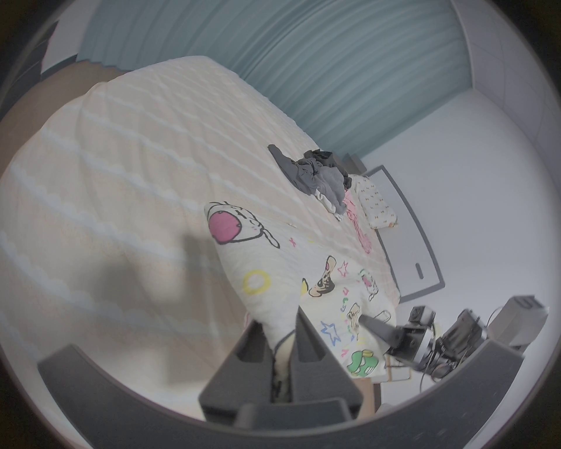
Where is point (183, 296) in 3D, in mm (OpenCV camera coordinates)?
(-104, 78, 138)

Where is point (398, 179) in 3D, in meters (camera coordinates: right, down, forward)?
(1.339, -0.507, 1.389)

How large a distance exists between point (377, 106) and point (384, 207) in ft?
3.60

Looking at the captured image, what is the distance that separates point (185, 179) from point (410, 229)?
1.74 metres

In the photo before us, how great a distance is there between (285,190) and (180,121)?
0.30 metres

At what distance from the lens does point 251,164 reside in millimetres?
351

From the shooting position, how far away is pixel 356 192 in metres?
1.40

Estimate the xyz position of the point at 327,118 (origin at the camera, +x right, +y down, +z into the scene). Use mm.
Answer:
(498, -1089, 1326)

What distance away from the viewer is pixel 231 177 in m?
0.28

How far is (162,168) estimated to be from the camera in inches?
7.13

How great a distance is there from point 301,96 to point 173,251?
5.087ft

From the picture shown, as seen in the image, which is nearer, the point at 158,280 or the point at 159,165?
the point at 158,280

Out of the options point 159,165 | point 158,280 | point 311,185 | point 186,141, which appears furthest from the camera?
point 311,185

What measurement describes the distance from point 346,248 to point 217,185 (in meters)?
0.50

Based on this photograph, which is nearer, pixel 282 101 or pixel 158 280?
pixel 158 280

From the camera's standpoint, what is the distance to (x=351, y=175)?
4.906 feet

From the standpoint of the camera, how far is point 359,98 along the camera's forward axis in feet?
3.67

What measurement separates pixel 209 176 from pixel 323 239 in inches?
13.62

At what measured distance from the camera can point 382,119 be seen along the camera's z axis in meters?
1.32

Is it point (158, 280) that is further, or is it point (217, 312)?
point (217, 312)

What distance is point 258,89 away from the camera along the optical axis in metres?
1.01

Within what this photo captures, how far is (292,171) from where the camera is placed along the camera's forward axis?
452mm

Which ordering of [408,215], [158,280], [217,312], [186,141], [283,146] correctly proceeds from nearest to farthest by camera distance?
[158,280]
[217,312]
[186,141]
[283,146]
[408,215]
